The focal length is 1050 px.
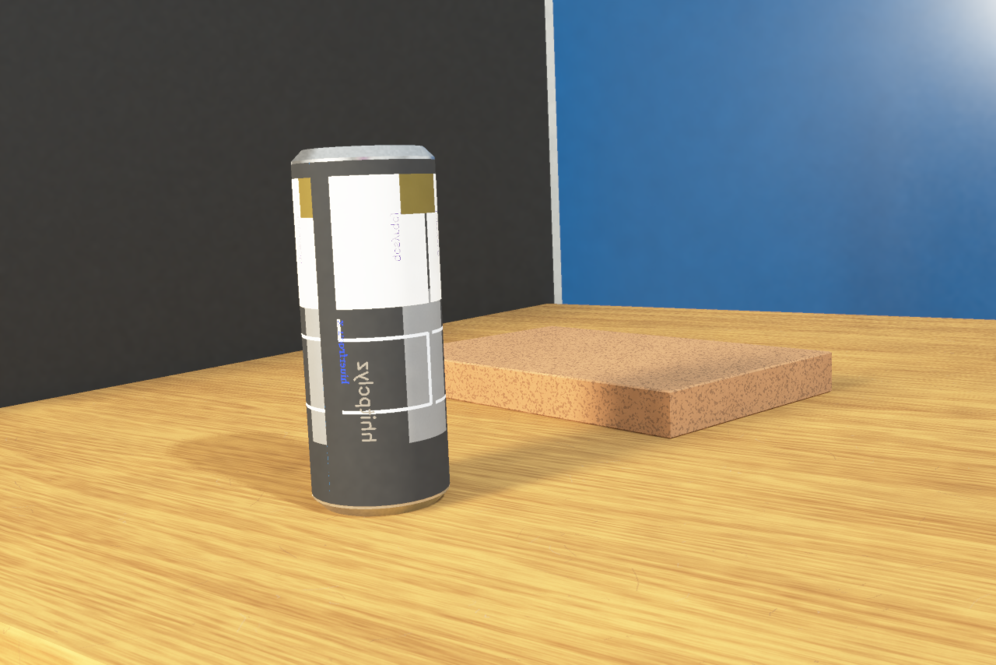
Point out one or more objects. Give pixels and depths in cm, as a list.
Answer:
- can (371, 327): 37.3 cm

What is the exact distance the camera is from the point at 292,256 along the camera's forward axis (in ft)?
2.662

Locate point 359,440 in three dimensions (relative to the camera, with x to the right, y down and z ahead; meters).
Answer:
(-0.050, 0.039, 0.379)

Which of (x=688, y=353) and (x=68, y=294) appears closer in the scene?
(x=688, y=353)

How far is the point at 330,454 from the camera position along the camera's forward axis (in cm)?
38.4

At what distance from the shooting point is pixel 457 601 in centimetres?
30.2

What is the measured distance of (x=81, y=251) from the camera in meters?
0.669

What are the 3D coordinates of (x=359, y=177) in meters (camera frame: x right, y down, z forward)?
(-0.048, -0.054, 0.366)

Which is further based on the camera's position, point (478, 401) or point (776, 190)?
point (776, 190)

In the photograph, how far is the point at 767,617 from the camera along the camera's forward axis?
0.283m

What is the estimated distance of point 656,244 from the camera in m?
1.945

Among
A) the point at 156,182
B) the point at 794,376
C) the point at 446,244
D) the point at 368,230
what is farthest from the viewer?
the point at 446,244

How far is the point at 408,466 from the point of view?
1.257ft

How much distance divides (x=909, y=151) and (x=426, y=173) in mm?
1463

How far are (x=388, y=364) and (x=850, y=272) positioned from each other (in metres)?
1.501

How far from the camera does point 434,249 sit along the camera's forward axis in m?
0.388

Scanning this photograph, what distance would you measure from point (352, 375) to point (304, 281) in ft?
0.128

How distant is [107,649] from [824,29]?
1670mm
